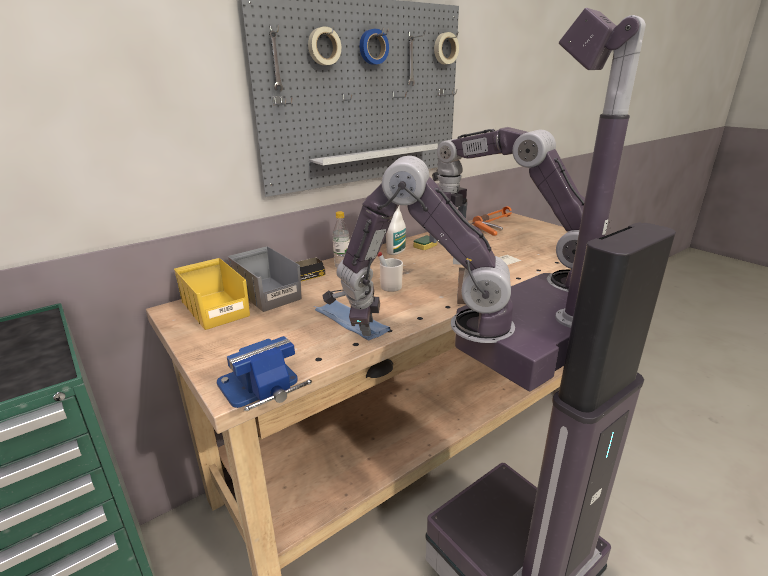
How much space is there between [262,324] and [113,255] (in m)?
0.496

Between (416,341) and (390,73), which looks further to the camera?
(390,73)

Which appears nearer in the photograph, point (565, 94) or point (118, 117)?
point (118, 117)

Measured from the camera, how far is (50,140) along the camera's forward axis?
3.993ft

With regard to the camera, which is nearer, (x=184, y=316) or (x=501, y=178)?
(x=184, y=316)

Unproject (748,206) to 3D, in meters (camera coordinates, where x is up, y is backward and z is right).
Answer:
(0.699, -3.954, 3.128)

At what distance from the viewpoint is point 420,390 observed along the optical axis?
211.1cm

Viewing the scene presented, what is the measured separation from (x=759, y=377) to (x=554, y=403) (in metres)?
2.309

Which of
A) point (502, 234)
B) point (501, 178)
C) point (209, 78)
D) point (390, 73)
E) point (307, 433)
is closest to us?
point (209, 78)

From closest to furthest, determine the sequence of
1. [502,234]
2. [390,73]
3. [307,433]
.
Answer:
[390,73] < [307,433] < [502,234]

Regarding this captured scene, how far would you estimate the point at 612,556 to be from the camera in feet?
5.398

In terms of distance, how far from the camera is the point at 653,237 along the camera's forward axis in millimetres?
918

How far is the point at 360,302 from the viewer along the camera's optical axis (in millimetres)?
1132

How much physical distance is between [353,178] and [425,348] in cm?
73.8

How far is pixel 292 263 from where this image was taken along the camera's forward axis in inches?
60.42

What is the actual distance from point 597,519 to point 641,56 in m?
2.733

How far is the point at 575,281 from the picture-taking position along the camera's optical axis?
3.372 feet

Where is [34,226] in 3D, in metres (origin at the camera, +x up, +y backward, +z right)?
(0.168, -1.259, -0.955)

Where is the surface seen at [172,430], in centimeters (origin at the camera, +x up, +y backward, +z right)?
(-53.2, -171.9, -78.9)

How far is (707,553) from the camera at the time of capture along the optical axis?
1652 millimetres

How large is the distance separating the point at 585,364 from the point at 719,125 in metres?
4.070

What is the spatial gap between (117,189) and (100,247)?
7.14 inches

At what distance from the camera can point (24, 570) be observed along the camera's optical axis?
109.0cm
